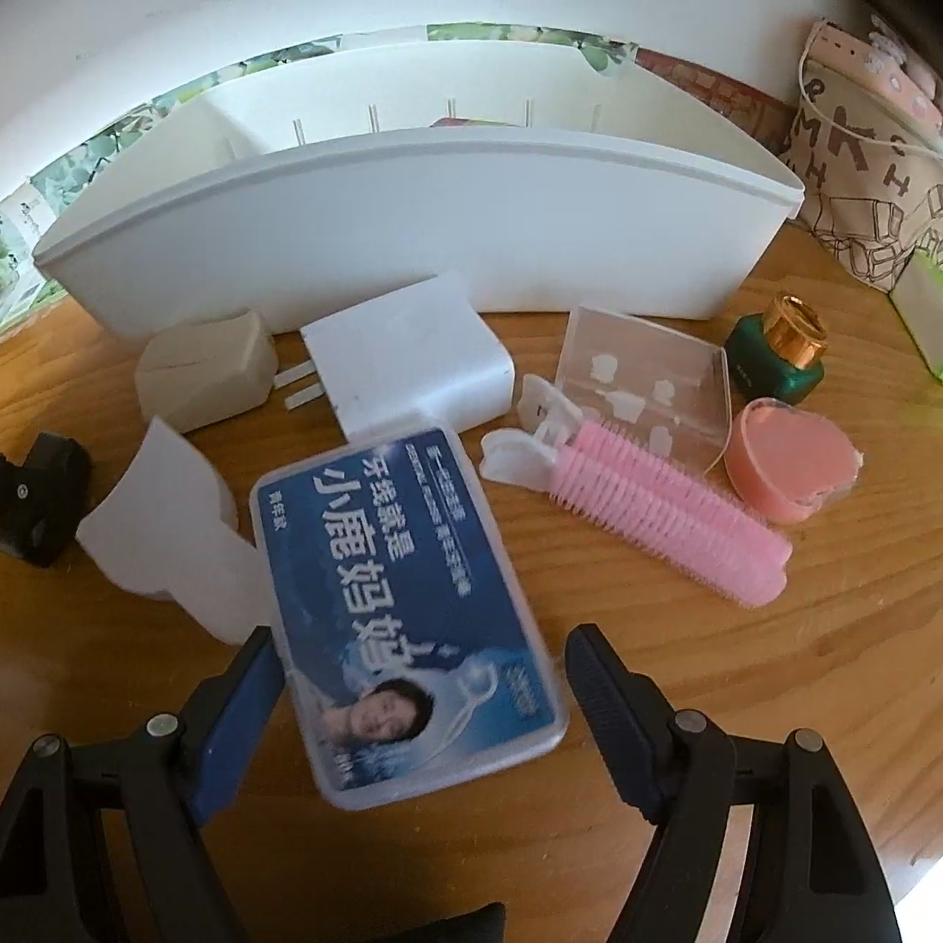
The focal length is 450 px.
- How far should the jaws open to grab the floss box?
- I'd estimate 6.0 centimetres.
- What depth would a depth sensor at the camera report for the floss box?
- The depth is 9.9 centimetres.
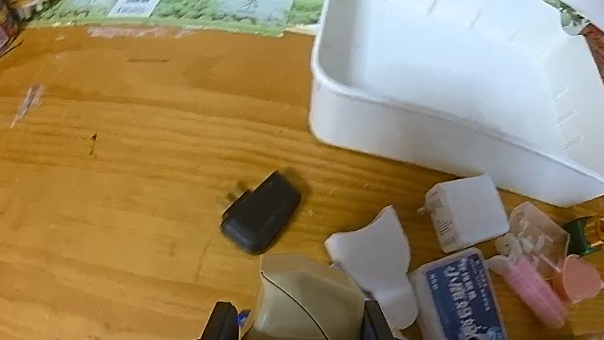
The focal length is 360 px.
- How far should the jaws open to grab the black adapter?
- I'd estimate 3.9 centimetres.
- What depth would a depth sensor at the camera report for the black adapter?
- The depth is 25.2 centimetres.
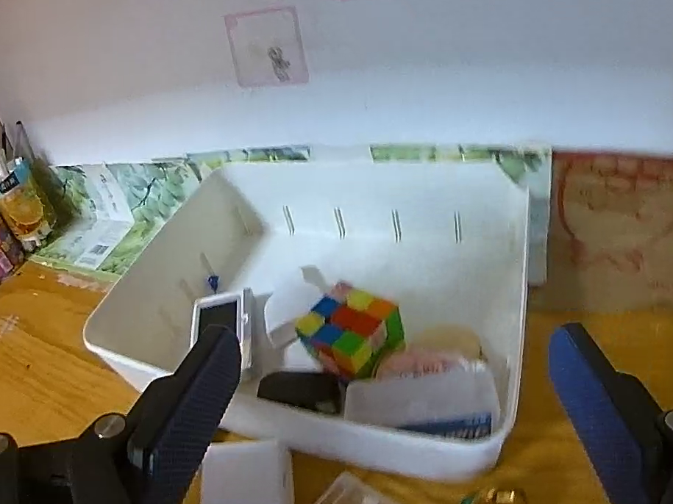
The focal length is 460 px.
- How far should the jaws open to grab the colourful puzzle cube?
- I'd estimate 6.5 centimetres.
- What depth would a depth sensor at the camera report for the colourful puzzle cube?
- The depth is 30.0 centimetres.
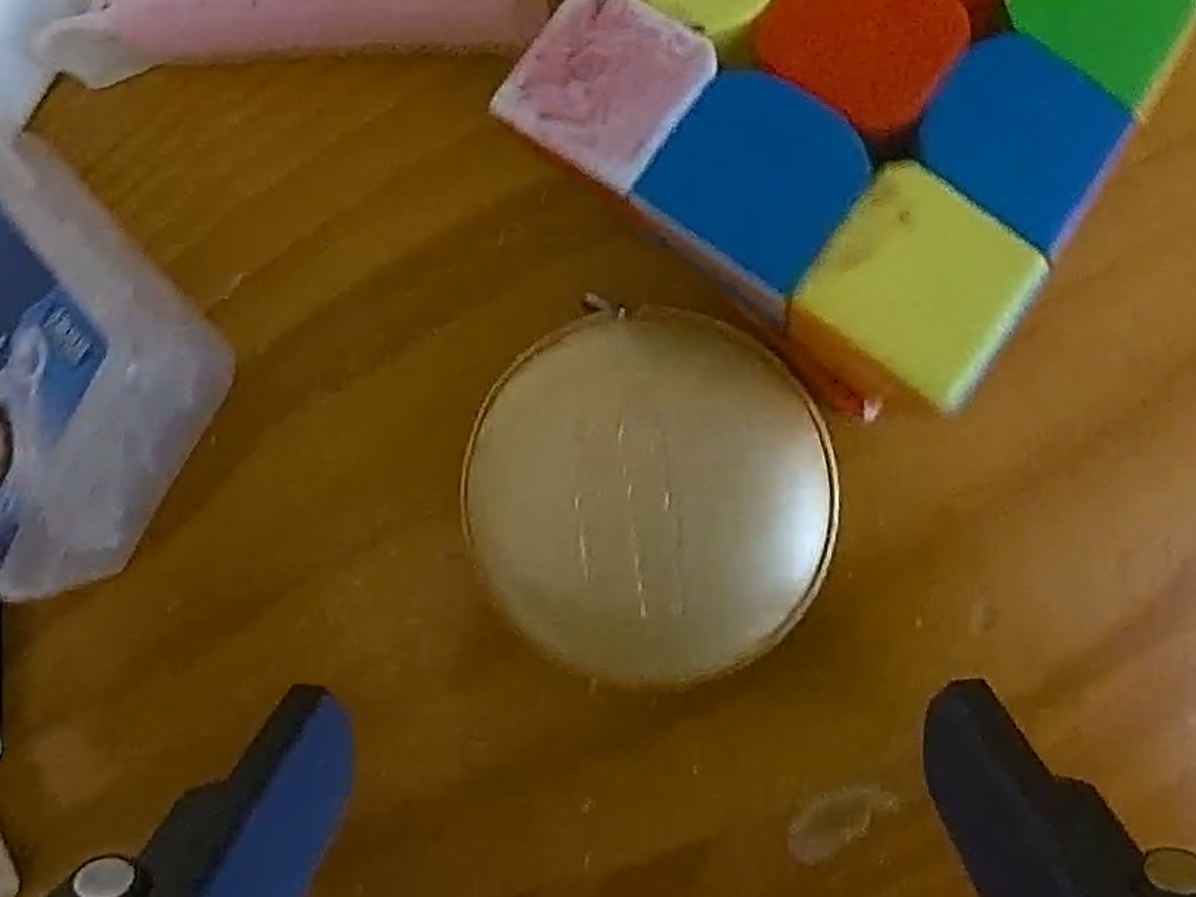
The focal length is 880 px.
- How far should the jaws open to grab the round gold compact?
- I'd estimate 5.4 centimetres.
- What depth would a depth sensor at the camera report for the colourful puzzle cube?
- The depth is 7.6 centimetres.
